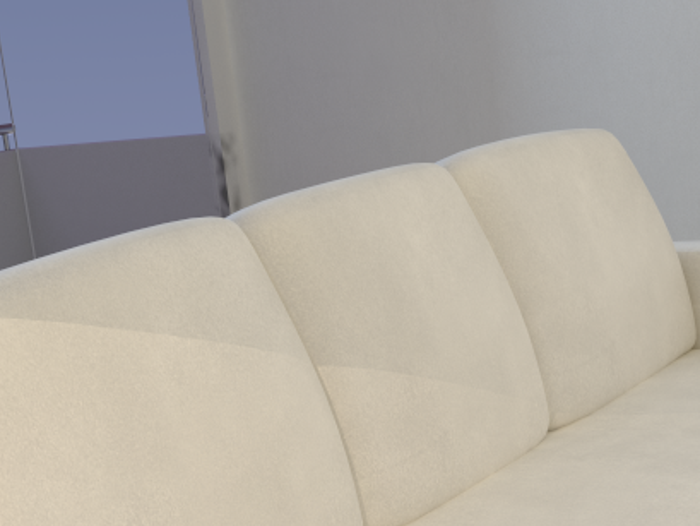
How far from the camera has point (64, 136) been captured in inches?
208

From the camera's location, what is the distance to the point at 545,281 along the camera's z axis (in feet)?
8.67

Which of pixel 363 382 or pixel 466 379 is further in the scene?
pixel 466 379

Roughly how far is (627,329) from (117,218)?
3.00m

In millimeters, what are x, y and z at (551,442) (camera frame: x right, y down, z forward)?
(339, 301, 2521)

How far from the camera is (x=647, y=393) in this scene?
274 cm

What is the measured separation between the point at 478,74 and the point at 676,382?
2.74 metres

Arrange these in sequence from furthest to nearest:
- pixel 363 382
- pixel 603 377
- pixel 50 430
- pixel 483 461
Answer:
1. pixel 603 377
2. pixel 483 461
3. pixel 363 382
4. pixel 50 430

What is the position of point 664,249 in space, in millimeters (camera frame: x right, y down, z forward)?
(632, -27, 3035)

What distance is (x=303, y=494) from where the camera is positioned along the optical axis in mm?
1978

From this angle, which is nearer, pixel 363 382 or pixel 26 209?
pixel 363 382

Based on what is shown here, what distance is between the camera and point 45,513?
1.65m

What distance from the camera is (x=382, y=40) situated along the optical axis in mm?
5570

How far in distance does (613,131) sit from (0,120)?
203 centimetres

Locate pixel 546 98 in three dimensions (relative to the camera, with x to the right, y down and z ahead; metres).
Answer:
(0.68, -0.56, 5.24)

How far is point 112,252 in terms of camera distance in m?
1.90

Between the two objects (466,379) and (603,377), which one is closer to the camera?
(466,379)

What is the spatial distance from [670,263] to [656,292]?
0.12 metres

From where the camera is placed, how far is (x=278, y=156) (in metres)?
5.93

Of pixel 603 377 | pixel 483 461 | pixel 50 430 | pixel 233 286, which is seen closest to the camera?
pixel 50 430

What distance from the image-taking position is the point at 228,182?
594 cm

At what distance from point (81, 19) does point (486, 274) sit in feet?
10.5

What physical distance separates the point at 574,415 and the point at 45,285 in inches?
45.5
